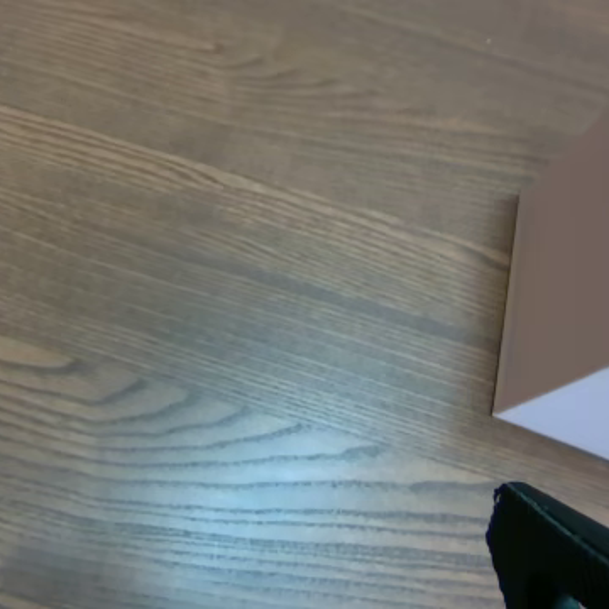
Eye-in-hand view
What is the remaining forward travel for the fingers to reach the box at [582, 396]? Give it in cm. Estimated 15.7cm.
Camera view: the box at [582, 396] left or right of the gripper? From what I can see, right.
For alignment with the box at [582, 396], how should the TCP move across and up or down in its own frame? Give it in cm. It's 18.1cm to the right and 9.0cm down.
